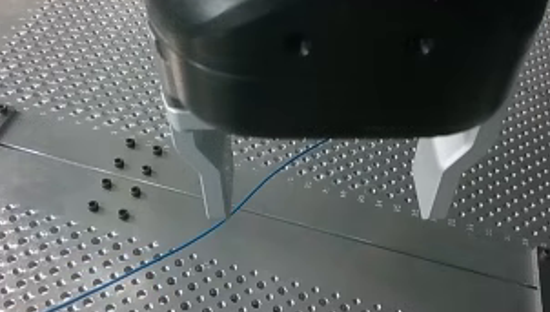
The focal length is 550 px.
> what depth is pixel (86, 70) at
(in centimeters) Return JSON.
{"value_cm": 67.2}
> Give me the range from the camera to pixel (132, 157). (in centimeters) Return JSON.
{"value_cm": 58.9}
> How far off is pixel (130, 77) from whoever took this picture, in centimeters? Return JSON.
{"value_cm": 67.4}
> How much distance separates the camera from pixel (459, 230), in centimeters? Return JSON.
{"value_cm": 58.3}
> How far is pixel (86, 70) located from pixel (181, 298), in centimeters? Return JSON.
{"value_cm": 32.5}
